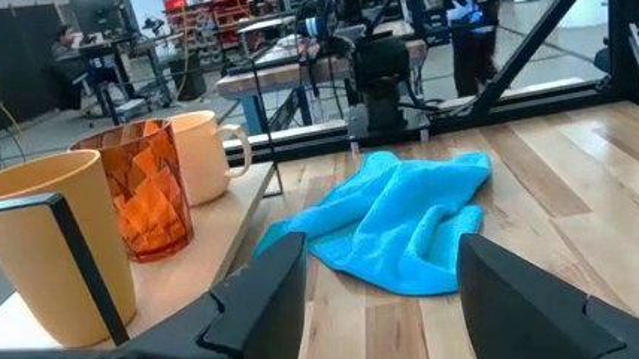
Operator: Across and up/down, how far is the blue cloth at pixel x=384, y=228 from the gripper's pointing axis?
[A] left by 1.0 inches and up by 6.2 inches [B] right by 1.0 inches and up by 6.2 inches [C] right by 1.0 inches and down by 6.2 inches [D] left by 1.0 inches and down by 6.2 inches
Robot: [C] right by 1.0 inches and down by 6.2 inches
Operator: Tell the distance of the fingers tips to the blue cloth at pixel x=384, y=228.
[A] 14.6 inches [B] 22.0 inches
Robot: [A] 14.6 inches
